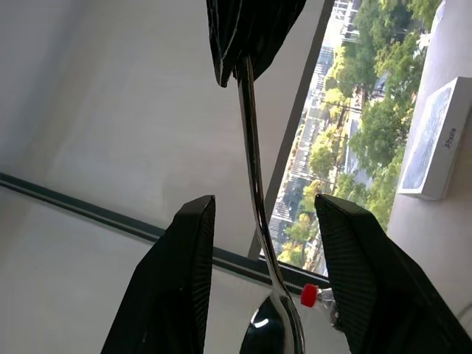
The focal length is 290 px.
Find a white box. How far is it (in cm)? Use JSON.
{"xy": [430, 162], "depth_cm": 38.8}
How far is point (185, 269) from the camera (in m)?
0.064
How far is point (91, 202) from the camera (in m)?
0.731
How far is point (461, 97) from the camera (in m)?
0.374
